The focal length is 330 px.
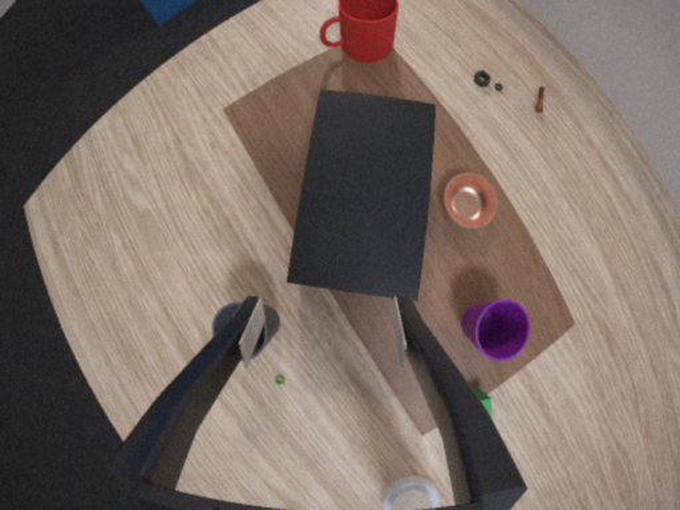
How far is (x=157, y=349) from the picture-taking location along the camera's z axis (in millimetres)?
465

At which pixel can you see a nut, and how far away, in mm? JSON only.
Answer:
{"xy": [481, 81], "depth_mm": 462}

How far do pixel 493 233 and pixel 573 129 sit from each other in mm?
268

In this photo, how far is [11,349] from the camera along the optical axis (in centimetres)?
124.4

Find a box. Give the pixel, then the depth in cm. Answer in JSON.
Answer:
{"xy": [364, 195], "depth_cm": 37.0}

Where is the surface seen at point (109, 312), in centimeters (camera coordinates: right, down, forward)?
(-39.8, 10.0, 47.5)

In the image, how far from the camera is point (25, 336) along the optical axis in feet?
4.080

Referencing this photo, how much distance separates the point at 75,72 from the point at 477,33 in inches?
86.55

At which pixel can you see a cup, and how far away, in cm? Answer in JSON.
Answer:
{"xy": [497, 328], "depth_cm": 42.5}

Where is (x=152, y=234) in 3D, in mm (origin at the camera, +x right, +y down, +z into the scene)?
(-305, -33, 481)

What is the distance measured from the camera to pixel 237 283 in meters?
0.467

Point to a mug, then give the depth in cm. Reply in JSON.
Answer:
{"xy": [361, 33], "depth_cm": 41.5}

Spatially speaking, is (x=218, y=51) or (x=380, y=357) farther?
(x=218, y=51)

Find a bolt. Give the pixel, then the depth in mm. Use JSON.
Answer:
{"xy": [539, 102], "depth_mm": 456}

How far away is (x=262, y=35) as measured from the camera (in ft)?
1.653

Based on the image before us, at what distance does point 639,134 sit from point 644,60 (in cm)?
16.4

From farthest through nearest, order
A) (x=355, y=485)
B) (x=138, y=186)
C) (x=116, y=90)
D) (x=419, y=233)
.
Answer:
(x=116, y=90)
(x=138, y=186)
(x=355, y=485)
(x=419, y=233)

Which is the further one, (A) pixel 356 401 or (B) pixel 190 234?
(B) pixel 190 234

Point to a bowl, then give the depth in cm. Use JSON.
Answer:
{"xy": [470, 201], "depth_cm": 45.5}

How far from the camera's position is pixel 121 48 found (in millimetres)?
1355

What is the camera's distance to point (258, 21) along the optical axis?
508 millimetres

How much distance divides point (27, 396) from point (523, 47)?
2.619 meters

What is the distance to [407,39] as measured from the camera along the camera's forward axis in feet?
1.605
